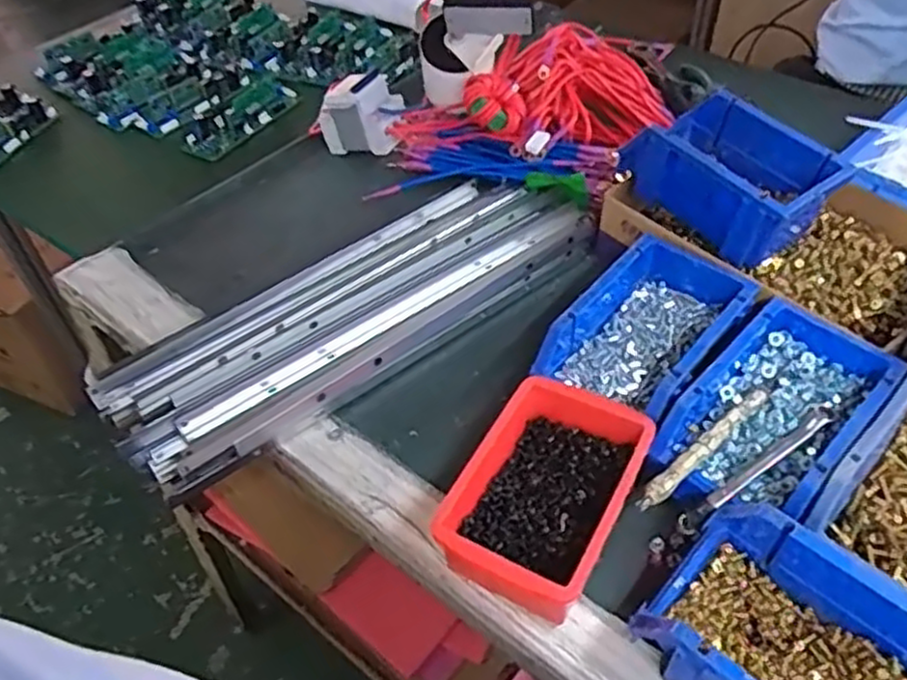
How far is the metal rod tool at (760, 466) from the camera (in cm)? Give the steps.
Opposite edges: (679, 532), (826, 409)
Real size parallel to the image plane ≈ 12.8 cm
Apparent size = √((826 - 679)² + (532 - 409)²) = 192 px
Focal length ≈ 740 px
Depth = focal length · real size / apparent size = 740 · 12.8 / 192 = 49.3 cm
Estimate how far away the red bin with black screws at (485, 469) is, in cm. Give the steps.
Opposite edges: (592, 392), (492, 593)
Real size parallel to the image plane ≈ 15.0 cm
Apparent size = √((592 - 492)² + (593 - 392)²) = 225 px
Depth = focal length · real size / apparent size = 740 · 15.0 / 225 = 49.3 cm
